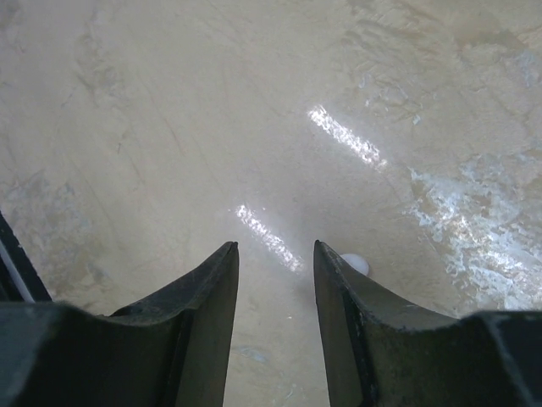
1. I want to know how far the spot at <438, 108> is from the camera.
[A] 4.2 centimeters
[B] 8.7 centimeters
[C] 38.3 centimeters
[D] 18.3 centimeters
D
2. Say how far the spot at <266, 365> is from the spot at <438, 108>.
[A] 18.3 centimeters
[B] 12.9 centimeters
A
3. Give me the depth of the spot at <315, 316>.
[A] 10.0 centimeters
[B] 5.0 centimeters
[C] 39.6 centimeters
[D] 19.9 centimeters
D
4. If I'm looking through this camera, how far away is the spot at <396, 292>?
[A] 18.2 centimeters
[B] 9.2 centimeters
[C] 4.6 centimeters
A
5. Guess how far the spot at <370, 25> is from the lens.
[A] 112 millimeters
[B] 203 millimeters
B
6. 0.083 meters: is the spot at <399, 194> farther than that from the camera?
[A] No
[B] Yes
B
